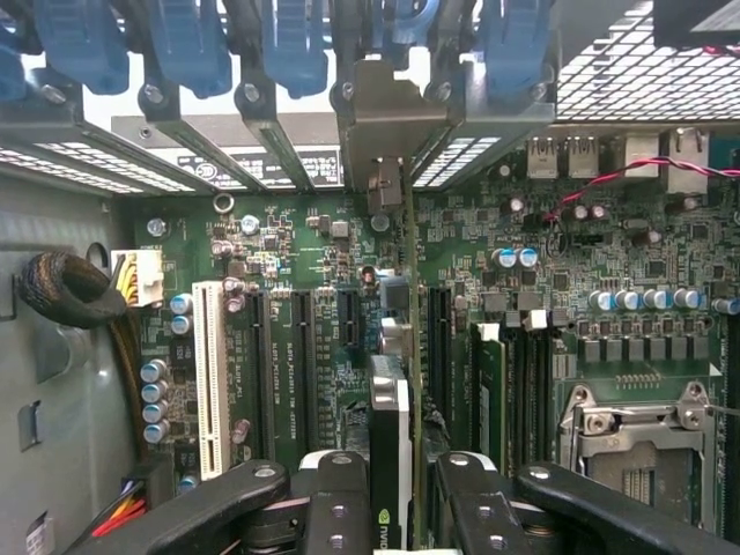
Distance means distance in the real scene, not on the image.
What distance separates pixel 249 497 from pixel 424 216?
14.7 centimetres

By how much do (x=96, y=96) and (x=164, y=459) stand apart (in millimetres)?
160

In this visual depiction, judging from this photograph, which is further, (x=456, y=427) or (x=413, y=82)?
(x=456, y=427)

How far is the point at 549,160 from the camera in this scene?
19.2cm

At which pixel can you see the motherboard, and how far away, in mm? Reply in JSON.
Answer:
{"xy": [312, 324], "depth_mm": 206}

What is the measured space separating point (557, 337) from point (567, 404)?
0.04m

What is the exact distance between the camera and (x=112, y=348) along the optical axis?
0.644ft

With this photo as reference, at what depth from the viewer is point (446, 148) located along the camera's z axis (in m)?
0.12

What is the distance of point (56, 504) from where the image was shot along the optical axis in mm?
158

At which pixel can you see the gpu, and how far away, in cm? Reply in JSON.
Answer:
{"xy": [391, 417], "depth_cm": 12.2}

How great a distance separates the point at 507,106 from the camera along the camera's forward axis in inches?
3.86

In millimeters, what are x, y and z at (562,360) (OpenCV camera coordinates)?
(91, 36, 212)

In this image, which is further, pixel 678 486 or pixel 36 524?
pixel 678 486

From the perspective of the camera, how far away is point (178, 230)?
203 millimetres

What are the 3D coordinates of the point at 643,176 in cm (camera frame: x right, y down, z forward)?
(11.0, -4.3, 18.1)

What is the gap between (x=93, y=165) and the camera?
136 millimetres

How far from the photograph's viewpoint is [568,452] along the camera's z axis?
21.2 cm

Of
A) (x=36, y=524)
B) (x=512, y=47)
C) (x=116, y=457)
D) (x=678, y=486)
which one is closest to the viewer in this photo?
(x=512, y=47)
